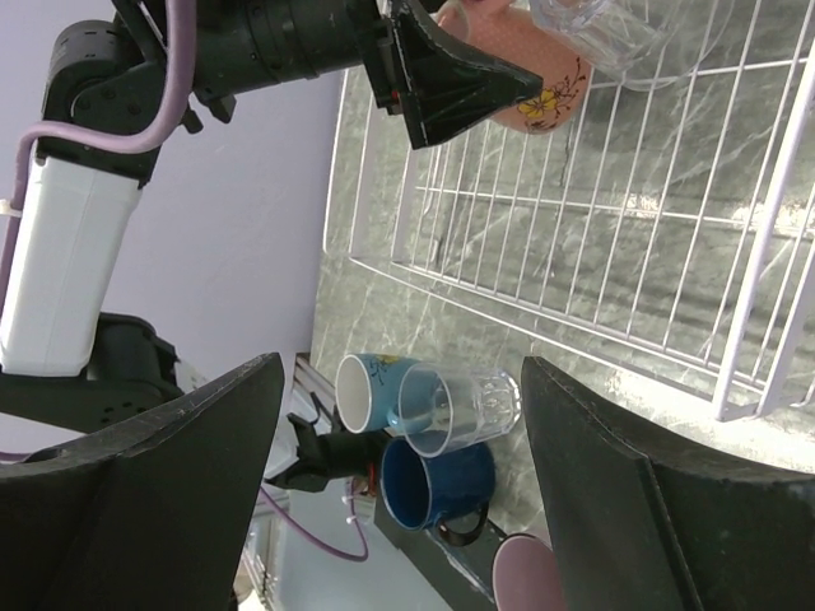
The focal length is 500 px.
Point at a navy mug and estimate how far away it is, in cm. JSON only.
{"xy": [434, 484], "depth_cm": 45.6}
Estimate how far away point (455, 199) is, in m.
0.560
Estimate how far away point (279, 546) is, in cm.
100.5
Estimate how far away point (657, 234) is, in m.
0.363
